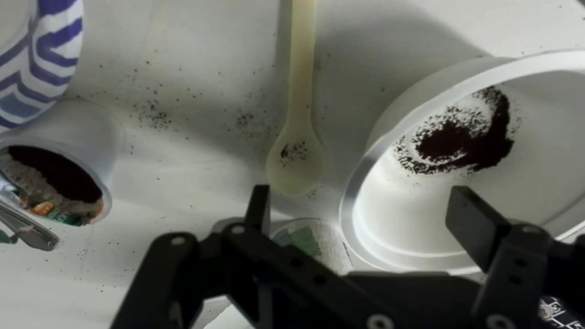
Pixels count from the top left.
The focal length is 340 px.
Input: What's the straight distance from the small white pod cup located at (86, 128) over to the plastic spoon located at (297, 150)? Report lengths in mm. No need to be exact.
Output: 110
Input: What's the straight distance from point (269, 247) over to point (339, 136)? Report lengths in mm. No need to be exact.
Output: 115
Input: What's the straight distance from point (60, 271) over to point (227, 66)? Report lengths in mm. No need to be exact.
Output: 235
